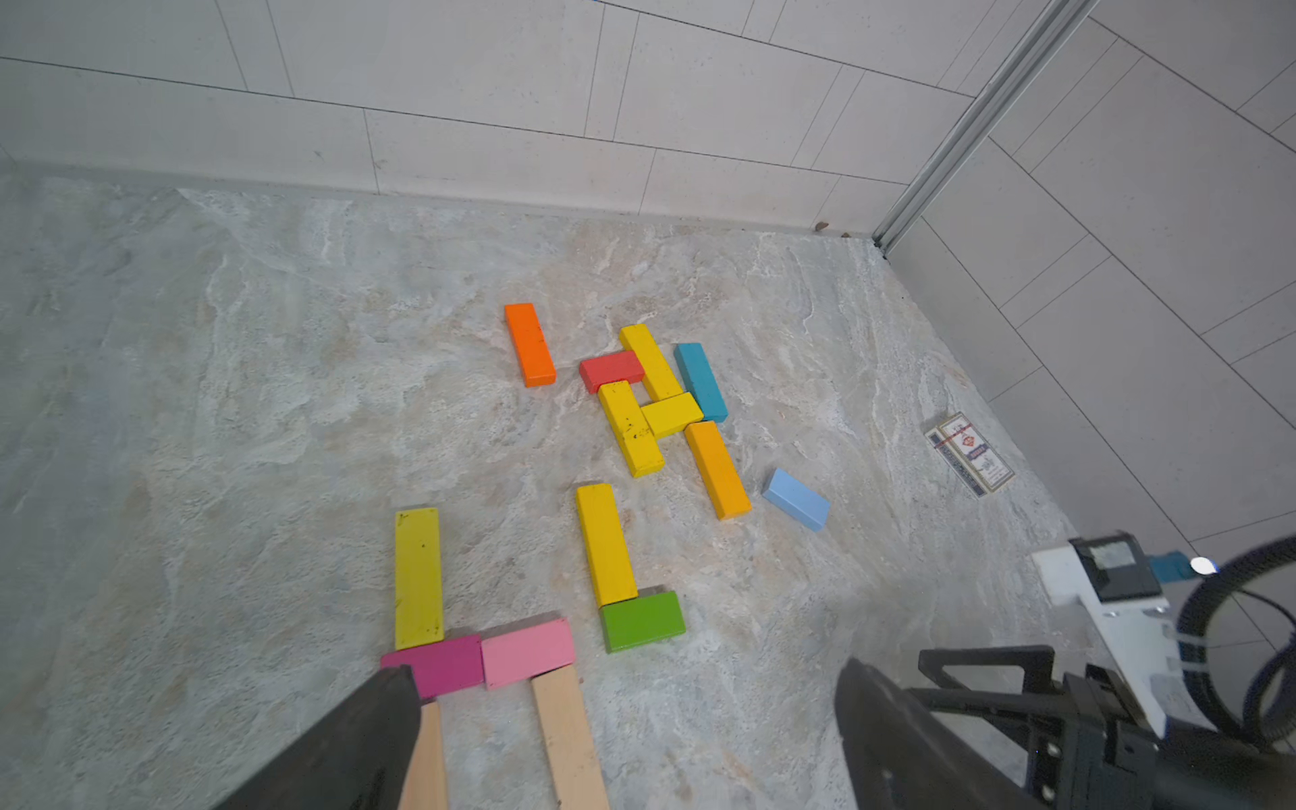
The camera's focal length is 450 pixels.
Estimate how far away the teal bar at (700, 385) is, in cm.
48.8
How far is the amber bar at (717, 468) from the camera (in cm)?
39.3
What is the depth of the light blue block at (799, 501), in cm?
40.1
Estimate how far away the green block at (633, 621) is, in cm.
33.3
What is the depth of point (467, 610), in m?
0.314
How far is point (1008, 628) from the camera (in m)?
0.434
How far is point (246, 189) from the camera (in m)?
0.443
